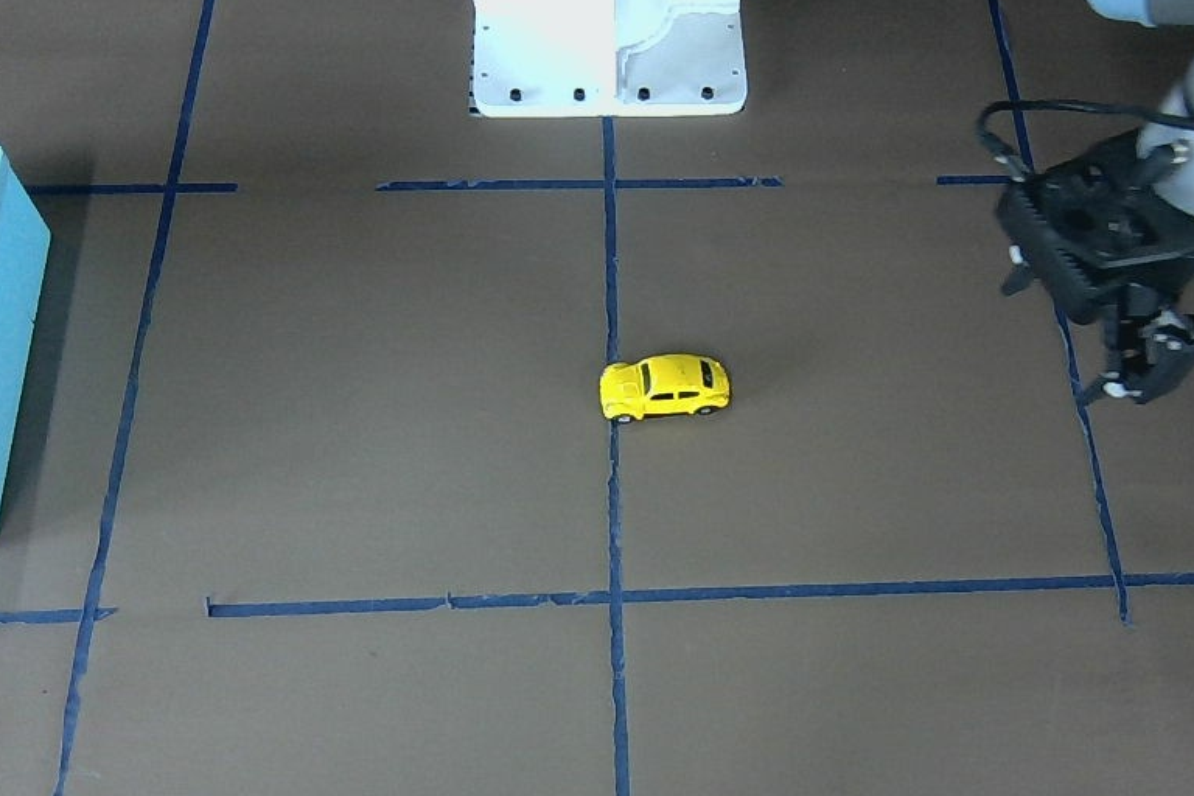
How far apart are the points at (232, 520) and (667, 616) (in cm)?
35.1
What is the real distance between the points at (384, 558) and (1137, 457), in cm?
62.3
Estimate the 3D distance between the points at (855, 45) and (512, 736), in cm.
74.7
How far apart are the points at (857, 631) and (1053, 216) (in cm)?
38.6
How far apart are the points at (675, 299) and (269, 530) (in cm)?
38.9
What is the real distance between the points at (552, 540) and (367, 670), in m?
0.170
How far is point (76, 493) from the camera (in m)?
0.850
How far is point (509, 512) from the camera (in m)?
0.859
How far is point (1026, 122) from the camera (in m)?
1.054
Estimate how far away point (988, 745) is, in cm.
80.3
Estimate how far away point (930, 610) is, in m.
0.841
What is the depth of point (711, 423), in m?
0.894
